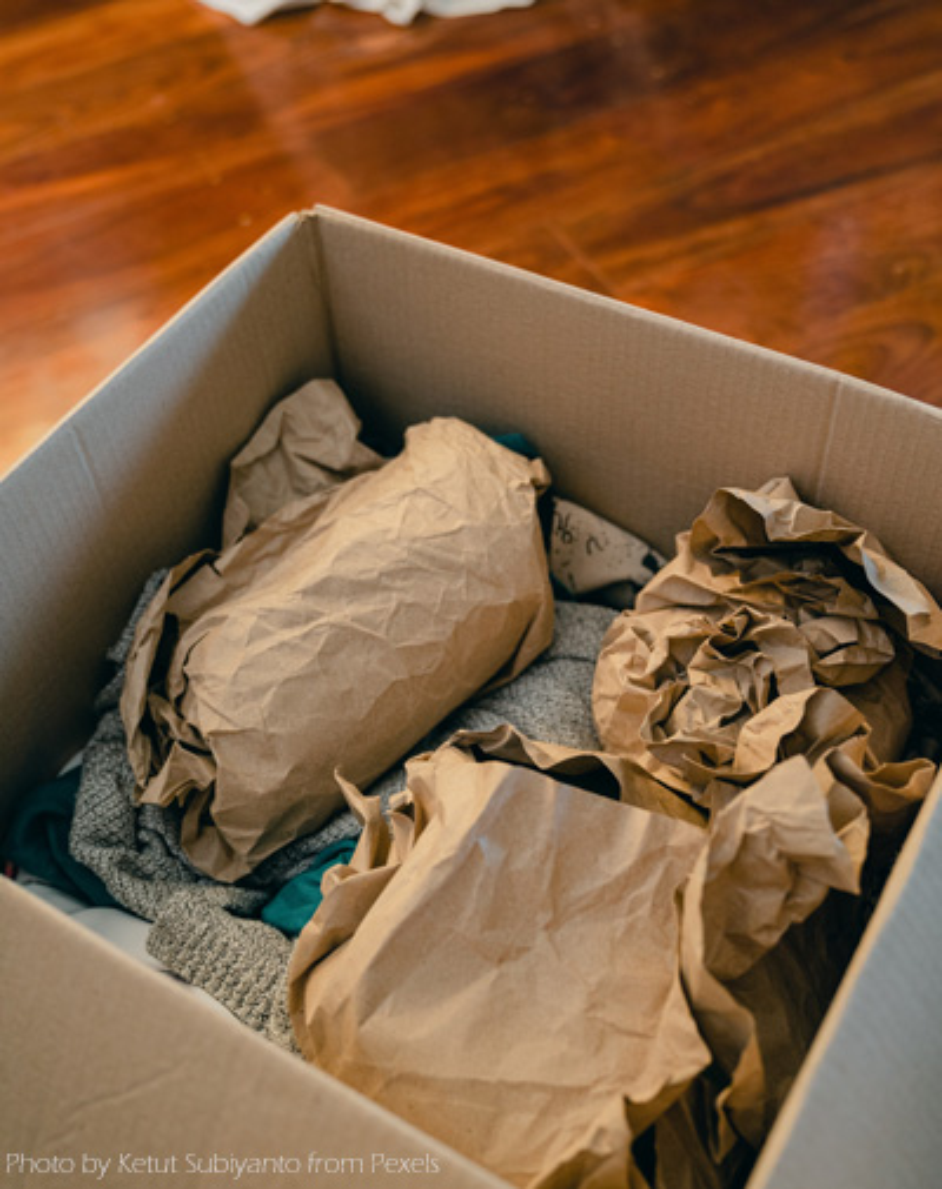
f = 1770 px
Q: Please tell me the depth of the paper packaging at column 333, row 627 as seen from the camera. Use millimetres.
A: Roughly 862 millimetres.
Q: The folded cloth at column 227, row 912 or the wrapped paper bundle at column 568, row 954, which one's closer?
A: The wrapped paper bundle.
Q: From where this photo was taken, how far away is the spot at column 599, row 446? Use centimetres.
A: Roughly 98.1 centimetres.
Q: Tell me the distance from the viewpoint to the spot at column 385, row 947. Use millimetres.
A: Roughly 718 millimetres.
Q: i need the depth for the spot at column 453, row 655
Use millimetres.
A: Roughly 884 millimetres.
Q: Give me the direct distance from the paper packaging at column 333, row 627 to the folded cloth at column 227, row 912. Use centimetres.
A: Roughly 14.5 centimetres.
